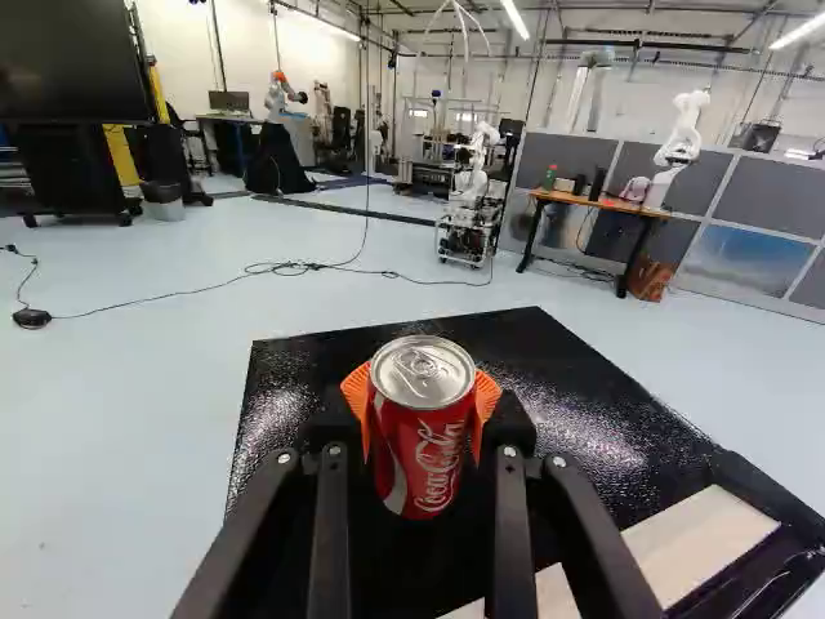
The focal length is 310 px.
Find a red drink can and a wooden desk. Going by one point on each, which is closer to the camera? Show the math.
Red drink can: at (422, 444), depth: about 16.5 cm
Wooden desk: at (600, 201), depth: about 256.1 cm
Comparison: 16.5 < 256.1
Answer: red drink can
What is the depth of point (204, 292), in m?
2.132
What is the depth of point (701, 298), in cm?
289.6
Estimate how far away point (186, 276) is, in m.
2.305
